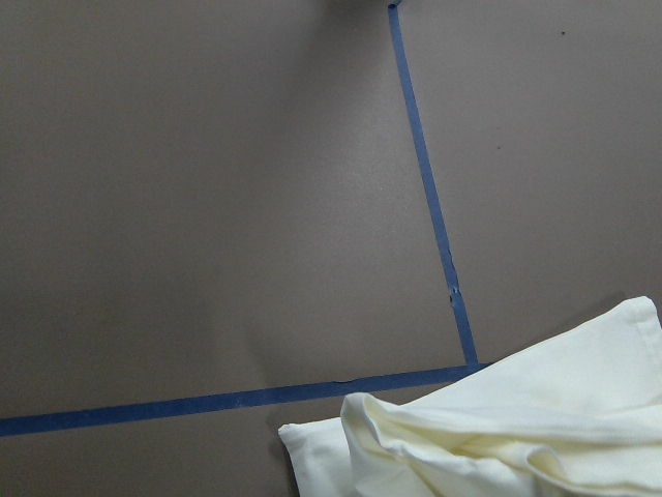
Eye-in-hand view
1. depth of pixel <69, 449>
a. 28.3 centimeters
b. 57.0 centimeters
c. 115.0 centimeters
a
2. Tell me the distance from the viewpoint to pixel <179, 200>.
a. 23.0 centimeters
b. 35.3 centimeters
b
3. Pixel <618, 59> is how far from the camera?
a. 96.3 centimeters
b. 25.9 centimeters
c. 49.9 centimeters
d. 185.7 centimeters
c
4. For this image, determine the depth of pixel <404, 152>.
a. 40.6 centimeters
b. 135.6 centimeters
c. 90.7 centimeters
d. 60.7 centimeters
a
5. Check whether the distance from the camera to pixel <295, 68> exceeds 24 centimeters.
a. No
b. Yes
b
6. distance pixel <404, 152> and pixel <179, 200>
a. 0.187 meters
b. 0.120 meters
a
